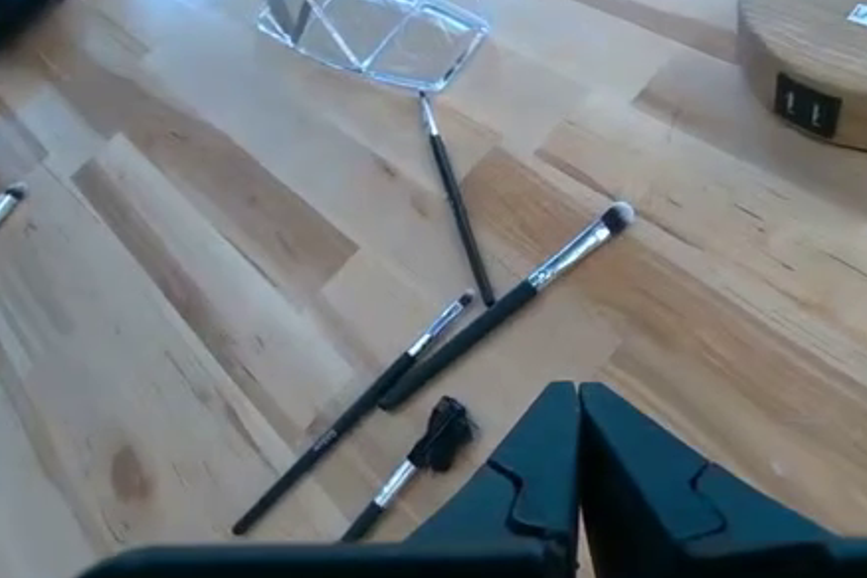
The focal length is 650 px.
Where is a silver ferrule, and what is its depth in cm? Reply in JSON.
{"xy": [594, 236], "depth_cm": 27.6}
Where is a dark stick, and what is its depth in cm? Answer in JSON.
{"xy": [426, 113], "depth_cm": 33.8}
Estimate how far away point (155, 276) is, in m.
0.35
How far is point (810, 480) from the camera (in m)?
0.21
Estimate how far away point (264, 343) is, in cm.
30.6
